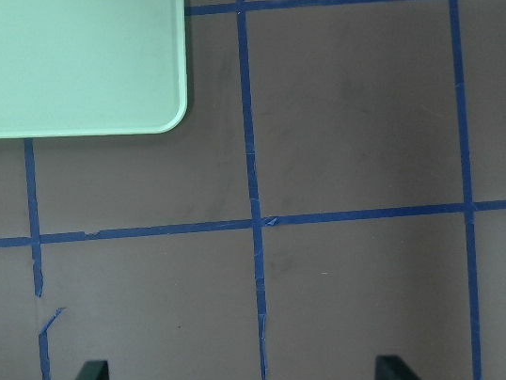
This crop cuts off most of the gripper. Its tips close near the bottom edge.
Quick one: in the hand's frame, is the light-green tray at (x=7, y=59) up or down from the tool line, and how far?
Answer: 18.9 centimetres up
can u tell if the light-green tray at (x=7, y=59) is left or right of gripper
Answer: left
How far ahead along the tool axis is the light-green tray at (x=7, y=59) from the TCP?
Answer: around 33.3 centimetres
